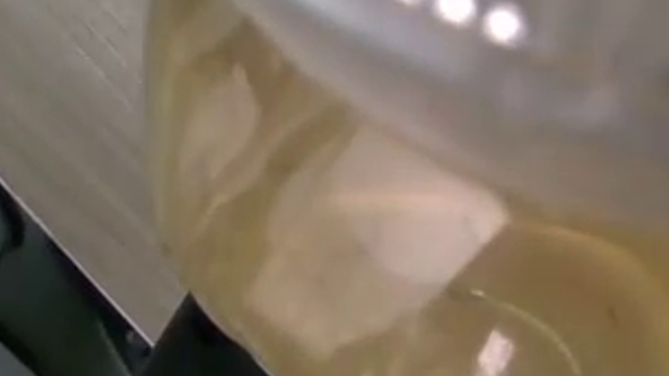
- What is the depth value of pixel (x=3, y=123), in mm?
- 364 millimeters
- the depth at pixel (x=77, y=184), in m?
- 0.361 meters
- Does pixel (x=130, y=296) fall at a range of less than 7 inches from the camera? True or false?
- false
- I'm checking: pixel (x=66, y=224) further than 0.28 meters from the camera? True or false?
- true
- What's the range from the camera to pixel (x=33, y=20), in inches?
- 15.1 inches
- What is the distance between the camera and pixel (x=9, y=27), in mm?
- 379 millimeters
